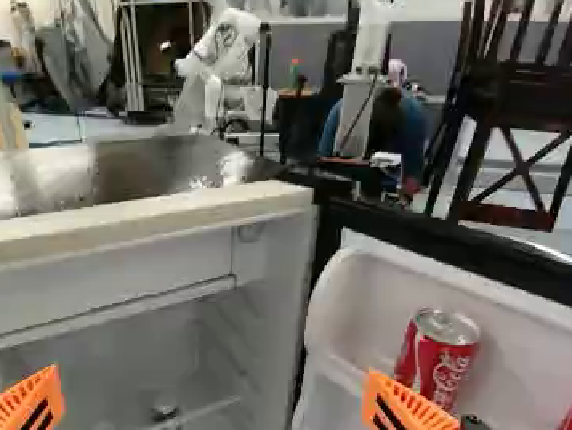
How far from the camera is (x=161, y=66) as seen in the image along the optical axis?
19.094ft

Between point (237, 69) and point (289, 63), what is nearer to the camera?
point (237, 69)

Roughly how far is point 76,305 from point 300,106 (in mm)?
2717

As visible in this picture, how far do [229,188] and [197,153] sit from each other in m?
0.176

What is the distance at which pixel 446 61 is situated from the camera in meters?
3.394

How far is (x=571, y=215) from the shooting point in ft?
9.943

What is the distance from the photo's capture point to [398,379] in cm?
36.8

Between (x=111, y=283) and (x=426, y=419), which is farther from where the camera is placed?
(x=111, y=283)

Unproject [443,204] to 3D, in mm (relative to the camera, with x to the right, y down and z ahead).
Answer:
(1090, -45, 3008)

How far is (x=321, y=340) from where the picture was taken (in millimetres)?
411

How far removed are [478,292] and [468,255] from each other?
32 millimetres

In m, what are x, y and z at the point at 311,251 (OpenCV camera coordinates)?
(0.030, 0.044, 0.471)

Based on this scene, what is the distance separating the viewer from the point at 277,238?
0.520 meters

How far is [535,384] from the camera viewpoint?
13.35 inches

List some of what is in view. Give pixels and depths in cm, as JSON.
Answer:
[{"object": "door", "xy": [553, 315], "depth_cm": 32.0}, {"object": "fridge", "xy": [90, 233], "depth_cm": 31.7}, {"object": "dark chair", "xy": [531, 79], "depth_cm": 183.4}, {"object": "red can", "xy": [436, 355], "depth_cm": 33.5}]

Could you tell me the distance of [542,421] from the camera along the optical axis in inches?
13.30

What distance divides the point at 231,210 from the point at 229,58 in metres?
2.305

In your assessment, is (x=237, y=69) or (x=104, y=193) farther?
(x=237, y=69)
